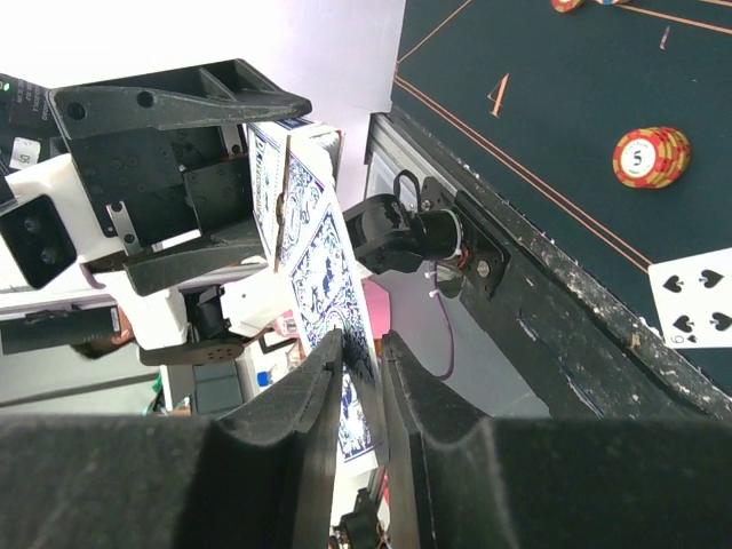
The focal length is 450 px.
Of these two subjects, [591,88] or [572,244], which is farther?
[572,244]

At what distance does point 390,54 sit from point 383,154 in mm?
159

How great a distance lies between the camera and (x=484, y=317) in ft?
1.832

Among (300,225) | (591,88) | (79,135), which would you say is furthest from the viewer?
(591,88)

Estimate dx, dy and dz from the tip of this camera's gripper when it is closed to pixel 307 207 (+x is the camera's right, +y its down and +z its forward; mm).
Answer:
(-21, -47, 23)

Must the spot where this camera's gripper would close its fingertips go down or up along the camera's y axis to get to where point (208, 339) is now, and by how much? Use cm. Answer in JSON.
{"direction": "down", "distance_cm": 5.6}

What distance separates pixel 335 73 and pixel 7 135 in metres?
0.523

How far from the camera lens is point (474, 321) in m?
0.579

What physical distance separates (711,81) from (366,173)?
616 mm

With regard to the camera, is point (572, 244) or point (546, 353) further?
point (546, 353)

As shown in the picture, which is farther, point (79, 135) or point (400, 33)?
point (400, 33)

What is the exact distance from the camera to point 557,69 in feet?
1.303

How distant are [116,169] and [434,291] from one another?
0.483 metres

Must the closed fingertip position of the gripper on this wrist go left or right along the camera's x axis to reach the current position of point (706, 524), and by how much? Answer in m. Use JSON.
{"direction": "right", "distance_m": 0.024}

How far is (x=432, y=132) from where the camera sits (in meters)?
0.608

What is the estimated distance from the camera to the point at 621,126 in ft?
1.137

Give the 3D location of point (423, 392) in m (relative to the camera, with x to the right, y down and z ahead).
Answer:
(0.012, 0.023, 0.091)

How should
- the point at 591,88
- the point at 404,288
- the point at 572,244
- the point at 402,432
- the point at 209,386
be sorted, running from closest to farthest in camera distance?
the point at 402,432 < the point at 591,88 < the point at 572,244 < the point at 404,288 < the point at 209,386

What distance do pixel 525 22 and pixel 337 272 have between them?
403 mm

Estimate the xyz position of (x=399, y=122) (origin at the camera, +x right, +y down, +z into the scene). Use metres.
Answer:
(0.052, -0.245, 0.703)

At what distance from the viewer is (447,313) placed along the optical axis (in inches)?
25.17

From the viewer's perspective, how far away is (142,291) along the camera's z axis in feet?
0.859

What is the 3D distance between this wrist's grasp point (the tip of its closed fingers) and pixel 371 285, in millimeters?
717

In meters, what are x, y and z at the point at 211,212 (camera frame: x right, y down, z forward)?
(-0.099, -0.042, 0.284)

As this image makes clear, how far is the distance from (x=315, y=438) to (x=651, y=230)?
1.152 feet

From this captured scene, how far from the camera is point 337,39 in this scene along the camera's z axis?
0.669 meters

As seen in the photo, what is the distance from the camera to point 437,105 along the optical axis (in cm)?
59.0
